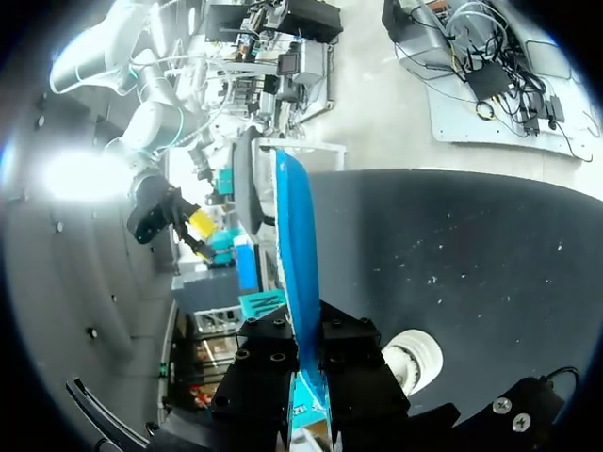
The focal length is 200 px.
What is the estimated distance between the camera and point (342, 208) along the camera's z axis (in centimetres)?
31.5

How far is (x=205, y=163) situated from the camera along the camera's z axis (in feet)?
3.911

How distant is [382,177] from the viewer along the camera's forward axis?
9.02 inches

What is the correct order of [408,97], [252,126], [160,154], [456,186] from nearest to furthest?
[456,186] → [160,154] → [408,97] → [252,126]

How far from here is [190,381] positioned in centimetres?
192.0

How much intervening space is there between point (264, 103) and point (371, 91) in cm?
207.2

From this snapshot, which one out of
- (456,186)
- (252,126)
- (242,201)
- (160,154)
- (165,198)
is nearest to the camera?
(456,186)

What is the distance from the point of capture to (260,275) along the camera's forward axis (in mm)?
1400

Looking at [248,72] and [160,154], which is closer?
[160,154]

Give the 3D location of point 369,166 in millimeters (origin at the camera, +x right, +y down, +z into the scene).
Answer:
(406, -434, 1213)

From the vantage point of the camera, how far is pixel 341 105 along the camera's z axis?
1350mm

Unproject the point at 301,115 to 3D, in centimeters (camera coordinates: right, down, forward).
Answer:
(-7.2, -123.8, 184.7)

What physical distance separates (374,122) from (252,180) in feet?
2.818

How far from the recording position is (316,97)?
1522 mm

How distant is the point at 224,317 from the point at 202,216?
4182 millimetres

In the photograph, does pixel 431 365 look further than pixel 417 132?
No

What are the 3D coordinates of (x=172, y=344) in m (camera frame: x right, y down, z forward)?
(-2.732, 2.264, 2.863)

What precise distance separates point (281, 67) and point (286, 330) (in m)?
1.844

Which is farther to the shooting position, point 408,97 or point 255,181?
point 255,181

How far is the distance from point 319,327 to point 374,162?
1.261 m

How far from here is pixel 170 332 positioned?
3.042 metres

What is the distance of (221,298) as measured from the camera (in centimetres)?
167.7

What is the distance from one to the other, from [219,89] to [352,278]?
396.1 centimetres
